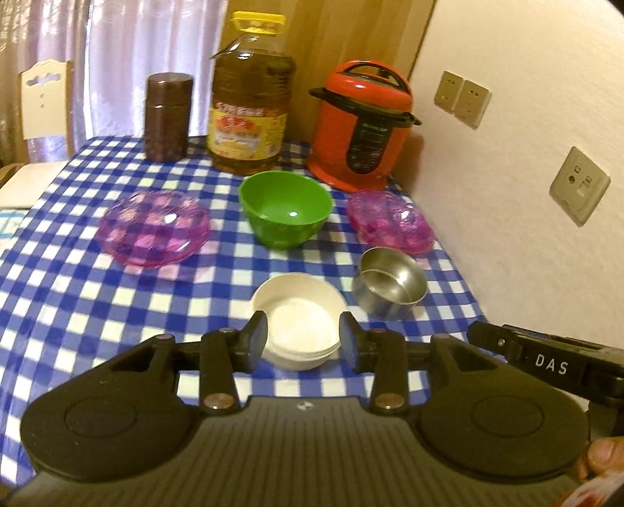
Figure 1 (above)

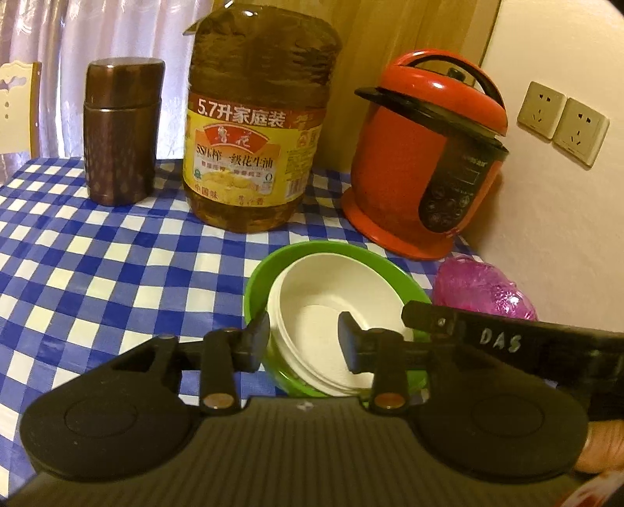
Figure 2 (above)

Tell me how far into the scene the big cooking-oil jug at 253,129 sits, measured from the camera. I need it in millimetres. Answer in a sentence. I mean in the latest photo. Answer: Its depth is about 268 millimeters.
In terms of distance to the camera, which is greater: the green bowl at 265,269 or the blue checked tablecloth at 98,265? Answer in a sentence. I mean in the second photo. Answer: That would be the blue checked tablecloth.
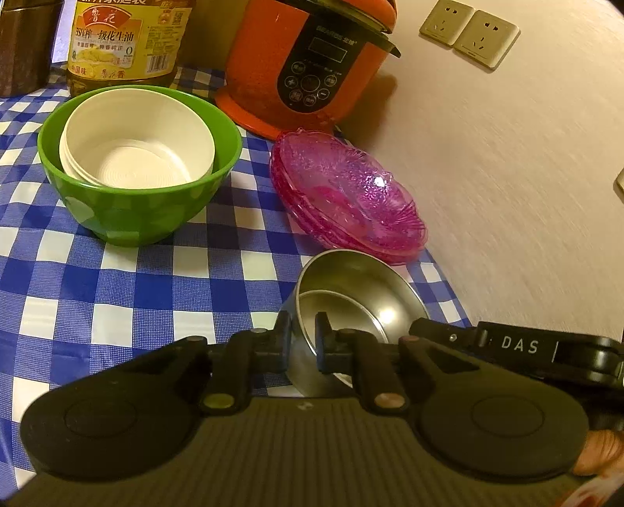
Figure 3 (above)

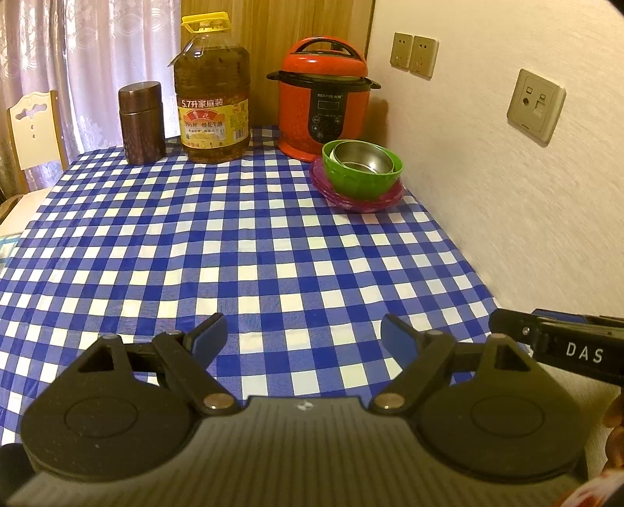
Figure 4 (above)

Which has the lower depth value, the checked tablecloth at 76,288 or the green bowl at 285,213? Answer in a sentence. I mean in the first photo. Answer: That's the checked tablecloth.
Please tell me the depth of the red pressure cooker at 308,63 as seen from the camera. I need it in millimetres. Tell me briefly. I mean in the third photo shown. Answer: Estimated at 288 millimeters.
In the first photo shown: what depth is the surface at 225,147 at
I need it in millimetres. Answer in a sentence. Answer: The depth is 552 millimeters.
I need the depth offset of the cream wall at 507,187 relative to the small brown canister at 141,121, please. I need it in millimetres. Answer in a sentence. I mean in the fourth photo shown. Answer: Depth difference is -198 millimeters.
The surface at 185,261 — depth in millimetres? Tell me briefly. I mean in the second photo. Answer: Somewhere near 296 millimeters.
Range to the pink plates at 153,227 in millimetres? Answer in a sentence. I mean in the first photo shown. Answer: The pink plates at 153,227 sit about 439 millimeters away.
